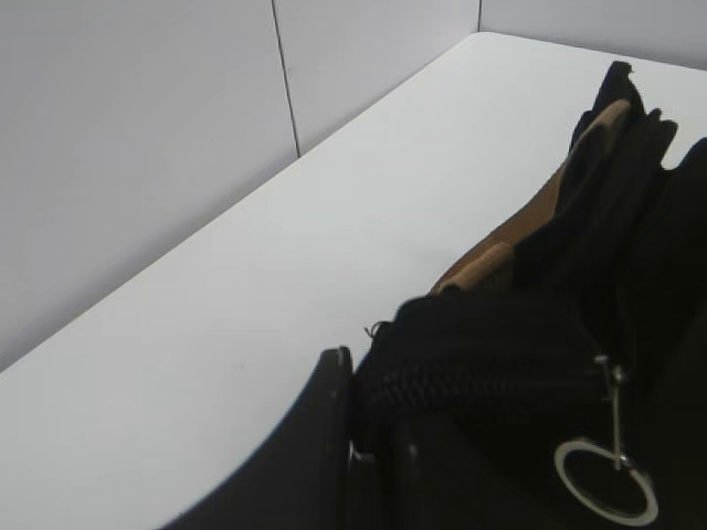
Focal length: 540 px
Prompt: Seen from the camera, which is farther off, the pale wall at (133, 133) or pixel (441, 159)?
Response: pixel (441, 159)

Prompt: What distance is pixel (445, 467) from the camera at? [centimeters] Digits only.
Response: 7.5

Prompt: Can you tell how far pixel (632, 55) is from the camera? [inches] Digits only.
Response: 29.7

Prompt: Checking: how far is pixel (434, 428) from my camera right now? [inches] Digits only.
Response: 3.3

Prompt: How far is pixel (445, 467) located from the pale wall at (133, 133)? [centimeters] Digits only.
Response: 44.0

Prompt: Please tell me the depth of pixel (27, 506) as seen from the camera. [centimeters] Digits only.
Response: 32.7

